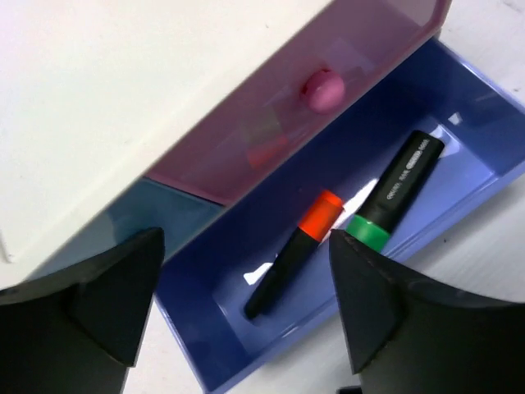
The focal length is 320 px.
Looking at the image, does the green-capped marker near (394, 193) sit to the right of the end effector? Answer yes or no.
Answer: Yes
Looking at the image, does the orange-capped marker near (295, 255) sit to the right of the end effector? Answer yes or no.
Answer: Yes
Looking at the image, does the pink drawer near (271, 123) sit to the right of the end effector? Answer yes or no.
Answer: Yes
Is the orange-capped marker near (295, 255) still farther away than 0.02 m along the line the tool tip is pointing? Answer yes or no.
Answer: Yes
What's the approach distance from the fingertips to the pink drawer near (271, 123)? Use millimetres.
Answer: Roughly 38 mm
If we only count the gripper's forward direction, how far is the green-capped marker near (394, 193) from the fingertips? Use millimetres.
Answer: Roughly 60 mm
